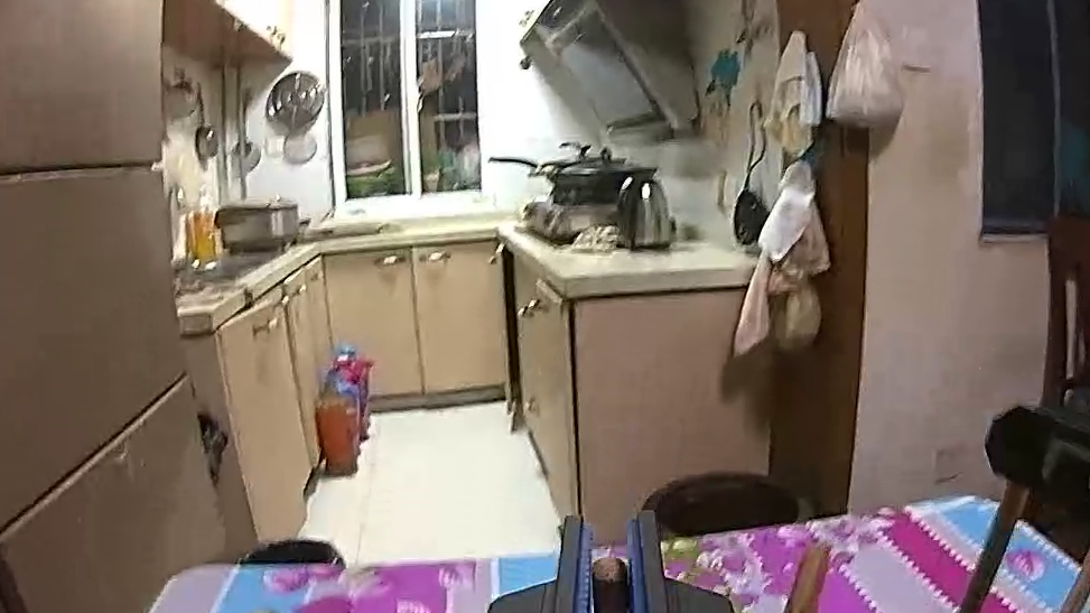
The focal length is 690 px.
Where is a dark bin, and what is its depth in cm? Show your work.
Pixel: (697, 502)
Edge pixels: (652, 512), (791, 492)
Span in pixels = √((791 - 652)² + (512 - 492)²) = 140 px
Actual span ≈ 32.9 cm
Distance from the camera = focal length × actual span / span in pixels = 690 × 32.9 / 140 = 162.2 cm
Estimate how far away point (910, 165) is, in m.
1.337
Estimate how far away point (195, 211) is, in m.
2.370
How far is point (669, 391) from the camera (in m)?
1.641
